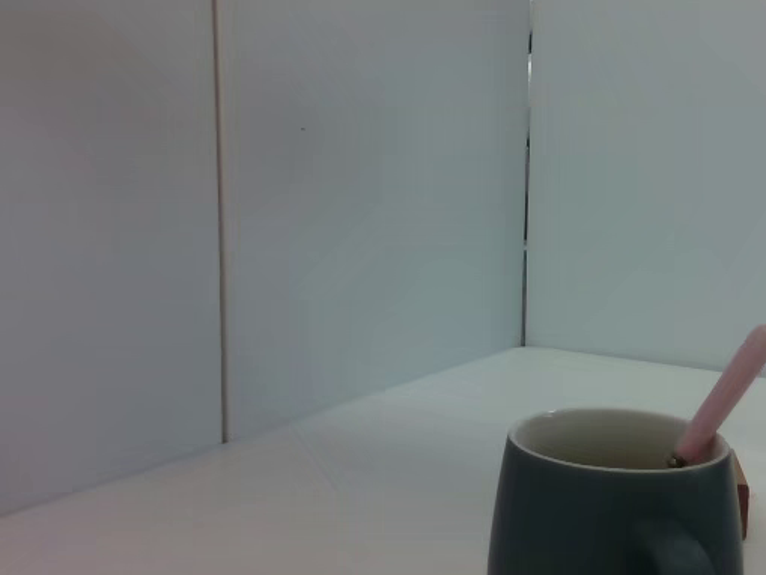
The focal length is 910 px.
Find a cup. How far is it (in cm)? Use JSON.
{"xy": [617, 545], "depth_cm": 29.2}
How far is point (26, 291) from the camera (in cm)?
48.3
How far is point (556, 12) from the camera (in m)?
0.896
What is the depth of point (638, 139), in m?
0.868
